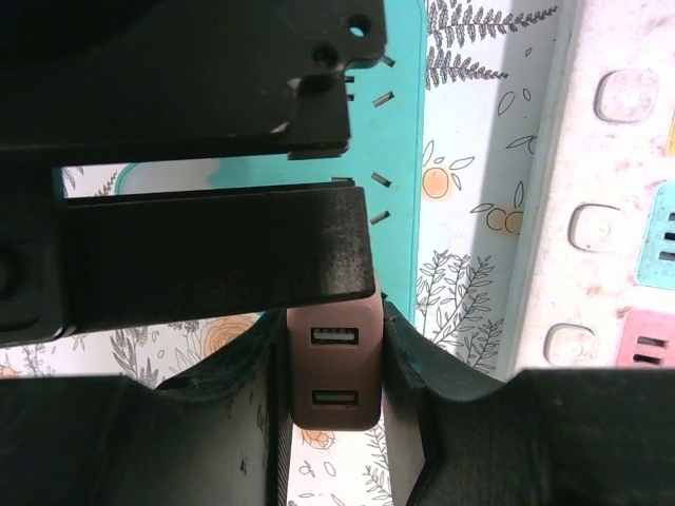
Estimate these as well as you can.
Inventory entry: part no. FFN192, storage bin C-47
**Question:** Need depth of point 420,72 from the camera. Tell me briefly.
**Answer:** The photo places point 420,72 at a depth of 0.140 m.

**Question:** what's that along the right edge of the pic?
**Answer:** It's a scuffed white panel with a column of raised rounded-square bumps and some coloured slotted pieces.

**Question:** what depth is point 566,358 at
Tell me briefly.
**Answer:** Point 566,358 is at a depth of 0.142 m.

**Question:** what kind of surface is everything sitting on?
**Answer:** It's a white surface printed with line-drawn plants, flowers and orange fruit.

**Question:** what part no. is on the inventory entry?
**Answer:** The part number is FFN192.

**Question:** Taking depth into account, what's the distance between point 248,291 and the brown two-port plug at 334,416? Answer in a sentence.
**Answer:** The Euclidean distance from point 248,291 to the brown two-port plug at 334,416 measures 0.059 m.

**Question:** Depth comparison between point 413,40 and the brown two-port plug at 334,416: which is farther? Answer in a sentence.
**Answer:** Looking at point 413,40 and the brown two-port plug at 334,416, the one further back is point 413,40.

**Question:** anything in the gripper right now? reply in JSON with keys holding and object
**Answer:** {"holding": true, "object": "brownish-pink block with two rectangular slots"}

